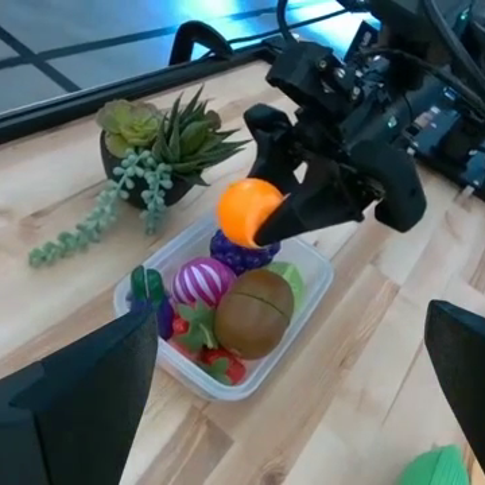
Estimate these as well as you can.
**As the camera sees it, on which side, right or left, is the tupperware at (309,286) free to be touched without a sideways swipe also catching the leafy green plant at (158,148)?**
right

**If the aim is to nudge the tupperware at (309,286) so it ends up nearer the leafy green plant at (158,148), should the gripper contact the tupperware at (309,286) on its left or right side from the camera's perspective?**
right

**If your eyes travel up the frame, which of the leafy green plant at (158,148) or the tupperware at (309,286) is the final one they meet?**
the leafy green plant

